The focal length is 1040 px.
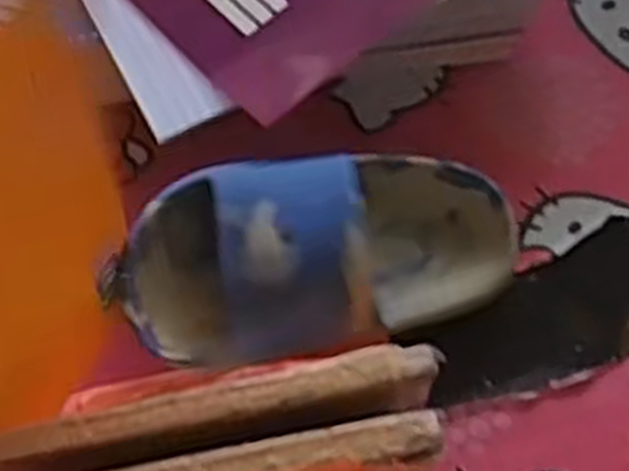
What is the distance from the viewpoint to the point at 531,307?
49.3 cm

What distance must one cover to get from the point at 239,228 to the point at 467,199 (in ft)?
0.392

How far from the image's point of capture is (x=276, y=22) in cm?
47.1

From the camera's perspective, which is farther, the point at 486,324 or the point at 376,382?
the point at 486,324

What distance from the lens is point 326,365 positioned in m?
0.370

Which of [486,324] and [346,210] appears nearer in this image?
[346,210]

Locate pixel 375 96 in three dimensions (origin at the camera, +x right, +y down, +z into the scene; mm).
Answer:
(31, -72, 531)

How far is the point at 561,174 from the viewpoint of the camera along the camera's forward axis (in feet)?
1.701

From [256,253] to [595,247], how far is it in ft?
0.572

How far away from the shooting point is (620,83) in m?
0.537

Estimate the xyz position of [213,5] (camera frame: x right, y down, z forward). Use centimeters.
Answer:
(-4.7, -10.8, 47.7)

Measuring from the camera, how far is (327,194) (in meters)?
0.430

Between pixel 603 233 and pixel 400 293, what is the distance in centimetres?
10.5

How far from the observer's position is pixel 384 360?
1.218 ft

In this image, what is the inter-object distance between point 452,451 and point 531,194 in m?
0.131

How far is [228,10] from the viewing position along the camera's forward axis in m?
0.477

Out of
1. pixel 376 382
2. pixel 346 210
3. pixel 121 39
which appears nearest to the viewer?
pixel 376 382

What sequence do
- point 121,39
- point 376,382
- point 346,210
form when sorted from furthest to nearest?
1. point 121,39
2. point 346,210
3. point 376,382

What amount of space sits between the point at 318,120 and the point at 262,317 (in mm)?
134

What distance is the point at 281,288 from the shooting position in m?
0.423

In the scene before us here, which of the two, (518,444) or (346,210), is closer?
(346,210)

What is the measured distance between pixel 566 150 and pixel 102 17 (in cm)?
23.7

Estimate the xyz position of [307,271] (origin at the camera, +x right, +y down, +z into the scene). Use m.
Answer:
(-0.003, 0.014, 0.422)
